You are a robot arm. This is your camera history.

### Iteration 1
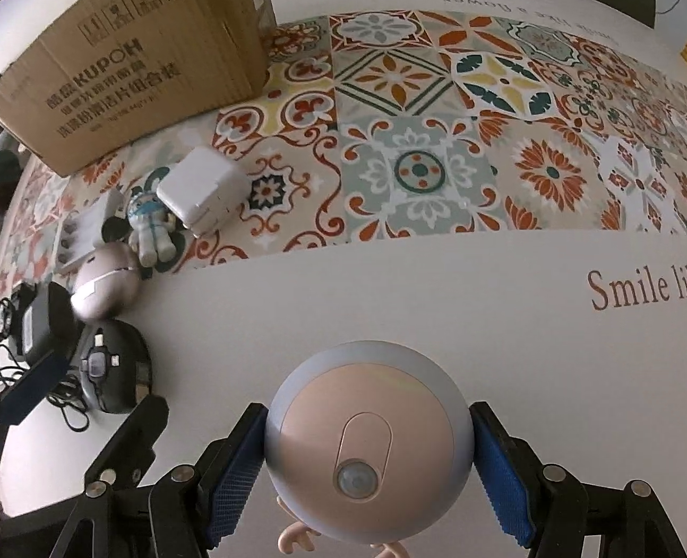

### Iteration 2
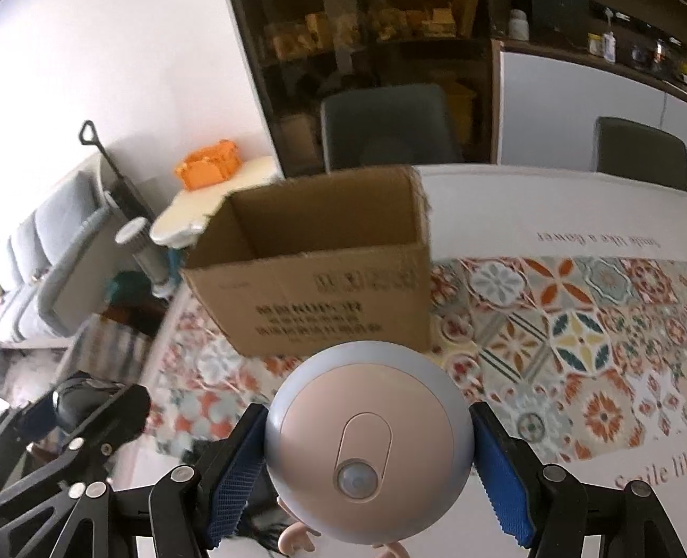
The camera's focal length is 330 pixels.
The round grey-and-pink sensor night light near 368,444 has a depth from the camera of 8 centimetres.
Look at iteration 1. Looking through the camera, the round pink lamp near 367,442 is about 8 centimetres away.
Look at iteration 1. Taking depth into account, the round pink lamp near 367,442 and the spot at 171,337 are 14 centimetres apart.
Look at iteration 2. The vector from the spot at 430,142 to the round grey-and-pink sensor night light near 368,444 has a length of 96 centimetres.
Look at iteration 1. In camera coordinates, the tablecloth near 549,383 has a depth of 14 centimetres.
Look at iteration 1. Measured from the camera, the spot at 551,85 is 21 centimetres away.
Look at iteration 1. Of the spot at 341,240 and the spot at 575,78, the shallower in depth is the spot at 341,240.
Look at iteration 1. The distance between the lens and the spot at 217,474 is 7 centimetres.
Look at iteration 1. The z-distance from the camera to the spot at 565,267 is 16 centimetres.
